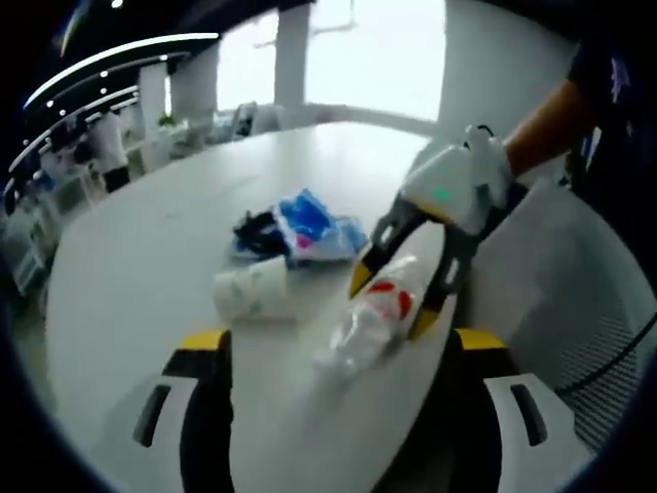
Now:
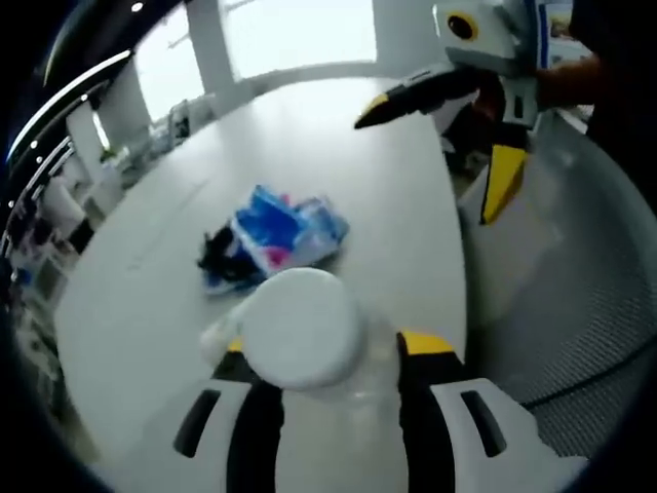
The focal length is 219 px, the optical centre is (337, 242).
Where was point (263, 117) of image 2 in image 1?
[321, 144]
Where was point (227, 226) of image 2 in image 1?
[269, 211]
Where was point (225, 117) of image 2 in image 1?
[286, 132]
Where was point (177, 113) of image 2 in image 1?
[243, 111]
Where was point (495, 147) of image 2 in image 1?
moved
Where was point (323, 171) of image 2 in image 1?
[361, 201]
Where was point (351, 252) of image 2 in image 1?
hidden
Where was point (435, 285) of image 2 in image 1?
hidden
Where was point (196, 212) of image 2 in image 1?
[242, 196]
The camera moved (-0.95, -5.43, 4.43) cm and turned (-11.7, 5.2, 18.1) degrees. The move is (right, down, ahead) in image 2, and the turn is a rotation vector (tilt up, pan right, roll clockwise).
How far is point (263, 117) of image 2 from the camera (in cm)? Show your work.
Same point in image 1: (321, 144)
Lens distortion: too large to triangulate
Estimated depth ≈ 79.5 cm
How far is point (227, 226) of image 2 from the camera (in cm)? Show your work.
Same point in image 1: (269, 211)
Lens distortion: too large to triangulate
Estimated depth ≈ 29.5 cm
